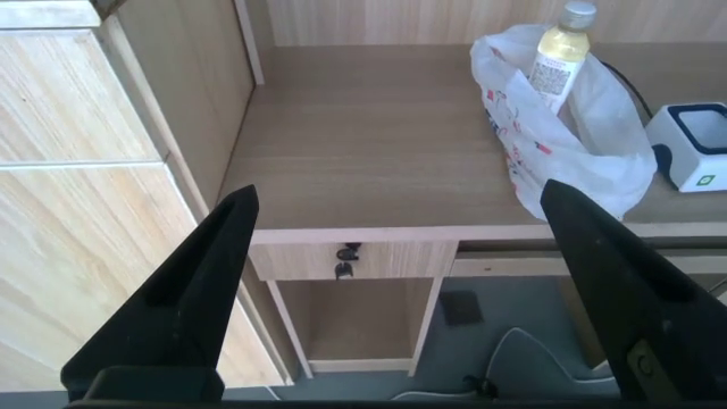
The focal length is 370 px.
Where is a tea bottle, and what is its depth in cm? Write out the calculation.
Pixel: (559, 57)
Edge pixels: (540, 42), (582, 62)
Apparent size = sqrt((582 - 540)**2 + (62 - 42)**2) = 47 px
Physical size ~ 6.0 cm
Depth = focal length * physical size / apparent size = 370 * 6.0 / 47 = 47.2 cm
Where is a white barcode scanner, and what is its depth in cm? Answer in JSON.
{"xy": [695, 127], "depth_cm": 48.9}
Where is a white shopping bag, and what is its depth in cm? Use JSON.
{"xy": [574, 141], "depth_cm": 41.1}
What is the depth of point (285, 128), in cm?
57.4
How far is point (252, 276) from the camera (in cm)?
60.8
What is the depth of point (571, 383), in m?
0.990
